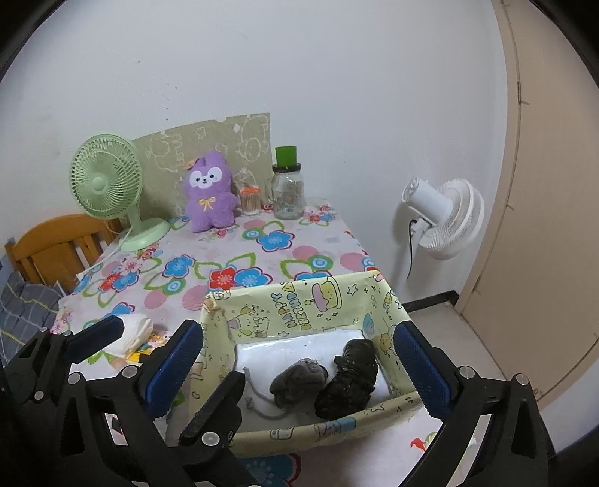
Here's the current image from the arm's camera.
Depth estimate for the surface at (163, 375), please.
2.7 inches
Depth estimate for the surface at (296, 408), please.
8.2 inches
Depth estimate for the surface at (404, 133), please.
25.4 inches
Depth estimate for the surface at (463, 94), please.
21.8 inches
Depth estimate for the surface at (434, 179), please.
29.7 inches
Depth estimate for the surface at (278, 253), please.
18.7 inches
